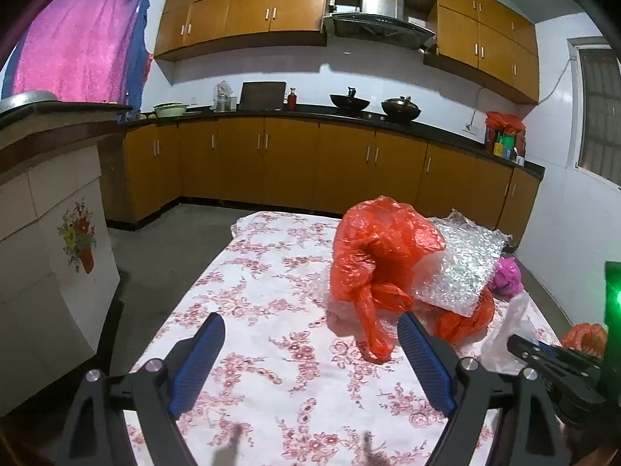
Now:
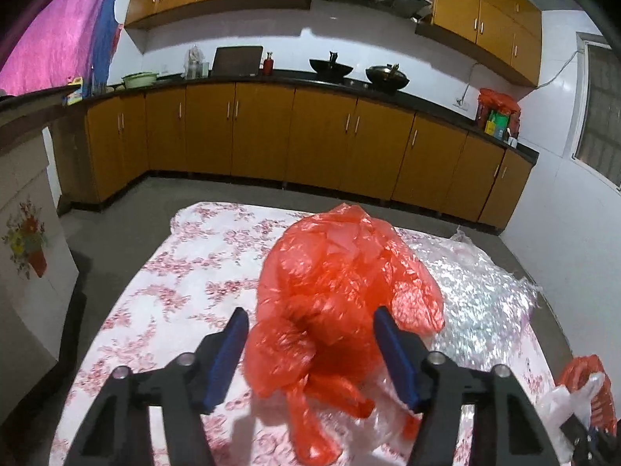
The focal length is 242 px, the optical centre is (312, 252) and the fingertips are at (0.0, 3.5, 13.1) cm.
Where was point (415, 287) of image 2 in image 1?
[427, 234]
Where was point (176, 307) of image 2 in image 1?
[261, 271]
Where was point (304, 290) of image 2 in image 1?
[366, 234]
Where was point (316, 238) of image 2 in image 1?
[368, 213]
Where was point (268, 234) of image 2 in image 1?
[321, 231]
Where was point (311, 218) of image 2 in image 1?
[363, 203]
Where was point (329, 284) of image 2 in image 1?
[379, 232]
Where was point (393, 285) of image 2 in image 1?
[414, 234]
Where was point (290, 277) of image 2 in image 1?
[356, 230]
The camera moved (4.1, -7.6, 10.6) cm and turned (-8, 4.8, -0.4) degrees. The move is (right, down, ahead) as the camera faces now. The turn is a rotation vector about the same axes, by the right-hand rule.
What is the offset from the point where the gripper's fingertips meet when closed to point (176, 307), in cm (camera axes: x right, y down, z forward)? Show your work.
In image 1: (261, 271)
Lens distortion: too large to triangulate
Depth by eye ~ 21.2 cm
Right of the camera ~ -13.7 cm
Down from the camera ~ 5.5 cm
From the fingertips = (right, down, depth) - fingertips = (-13.7, 5.5, 21.2) - (0.0, 3.5, 13.1) = (-13.7, 2.0, 8.1) cm
If I closed now, would that point be between the fingertips? no
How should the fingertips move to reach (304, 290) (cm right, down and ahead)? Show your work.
In image 1: (366, 234)
Lens distortion: small
With the camera's turn undone = (366, 234) rotated by (8, -4.8, 0.4) degrees = (346, 200)
Shift in y = 200 - 290 = -90 px
Pixels from centre = 200 - 252 = -52 px
Depth = (focal length * move down - pixels from centre * move ahead) / shift = (242 * (-7.6) - (-52) * 10.6) / (-90) = (-1839.2 - (-551.2)) / (-90) = -1288 / (-90) = 14.3 cm
Right of the camera = (x - centre x) * depth / focal length = (304 - 312) * 14.3 / 242 = -0.5 cm
Down from the camera = (y - centre y) * depth / focal length = (290 - 252) * 14.3 / 242 = 2.2 cm
From the fingertips = (right, down, depth) - fingertips = (-0.5, 2.2, 14.3) - (0.0, 3.5, 13.1) = (-0.5, -1.3, 1.2) cm
If I closed now, would that point be between the fingertips? no
